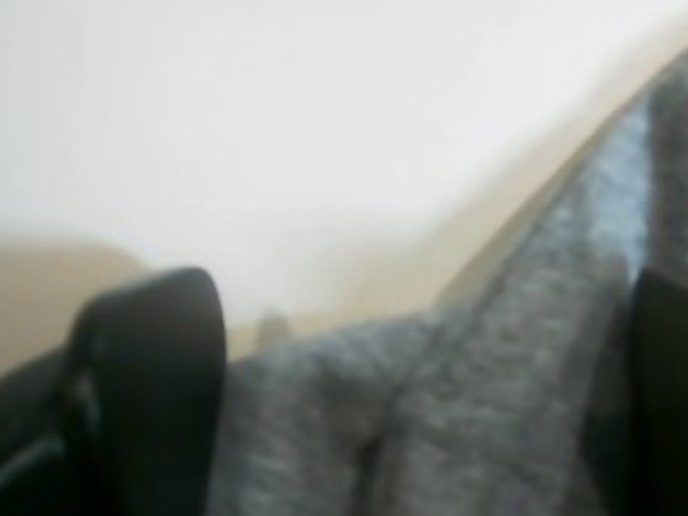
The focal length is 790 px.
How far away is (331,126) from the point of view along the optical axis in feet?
0.451

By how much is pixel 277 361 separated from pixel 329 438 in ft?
0.046

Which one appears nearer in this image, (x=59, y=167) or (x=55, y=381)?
(x=55, y=381)

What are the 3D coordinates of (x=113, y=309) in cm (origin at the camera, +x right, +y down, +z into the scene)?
(-2.4, 0.6, 8.6)

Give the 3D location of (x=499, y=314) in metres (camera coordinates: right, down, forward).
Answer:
(0.023, 0.008, 0.111)

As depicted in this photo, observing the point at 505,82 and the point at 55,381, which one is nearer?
the point at 55,381

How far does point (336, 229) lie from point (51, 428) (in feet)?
0.226

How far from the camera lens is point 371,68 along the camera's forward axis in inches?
5.40

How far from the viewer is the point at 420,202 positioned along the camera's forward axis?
0.136 m

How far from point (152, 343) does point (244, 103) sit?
5.7 cm

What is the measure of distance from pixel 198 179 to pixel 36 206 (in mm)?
27

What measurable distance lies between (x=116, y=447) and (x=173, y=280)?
0.026m

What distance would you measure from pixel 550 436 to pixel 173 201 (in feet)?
0.243

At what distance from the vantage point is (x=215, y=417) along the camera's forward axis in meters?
0.112

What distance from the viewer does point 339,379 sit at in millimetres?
117

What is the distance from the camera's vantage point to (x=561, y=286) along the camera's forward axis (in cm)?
11.0

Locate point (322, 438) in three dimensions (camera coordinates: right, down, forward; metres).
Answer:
(-0.003, 0.027, 0.117)

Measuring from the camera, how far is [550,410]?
0.108 meters

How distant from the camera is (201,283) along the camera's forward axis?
0.109 metres

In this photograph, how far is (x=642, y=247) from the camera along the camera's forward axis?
0.375 feet
